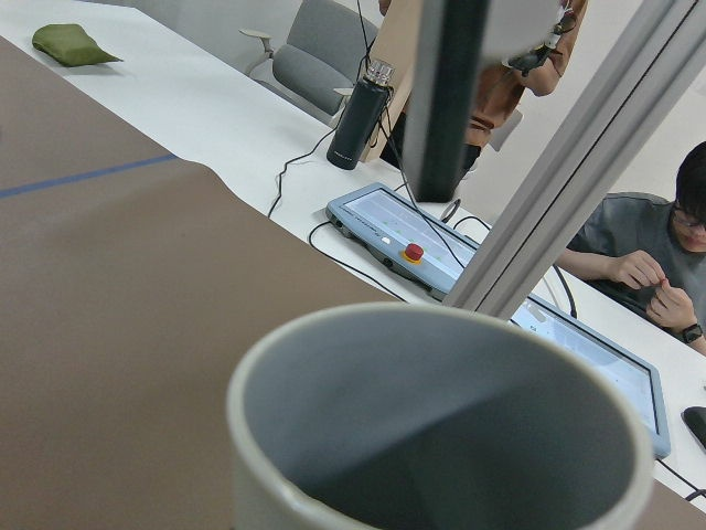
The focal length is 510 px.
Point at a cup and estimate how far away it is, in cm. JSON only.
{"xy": [388, 414], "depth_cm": 15.6}
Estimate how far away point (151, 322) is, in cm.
40.2
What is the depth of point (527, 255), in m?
0.459
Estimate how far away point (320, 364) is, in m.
0.139
